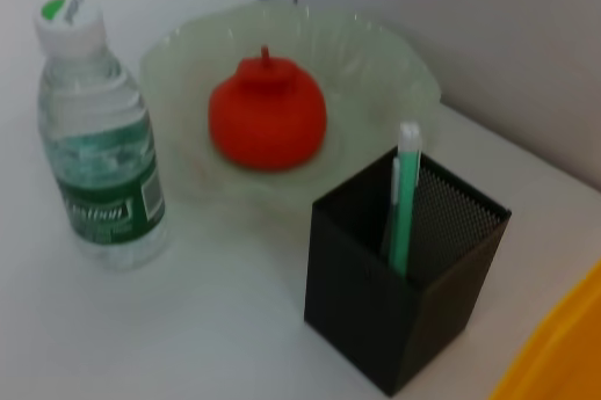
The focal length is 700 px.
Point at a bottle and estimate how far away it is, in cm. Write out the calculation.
Position in the image: (98, 157)
Edge pixels: (42, 144), (148, 115)
Size in pixels = sqrt((148 - 42)**2 + (144 - 115)**2) = 110 px
Real size ~ 5.9 cm
Distance from the camera = focal length * real size / size in pixels = 700 * 5.9 / 110 = 37.5 cm
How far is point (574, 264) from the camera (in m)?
0.47
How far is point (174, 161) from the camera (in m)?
0.53
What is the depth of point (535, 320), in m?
0.44
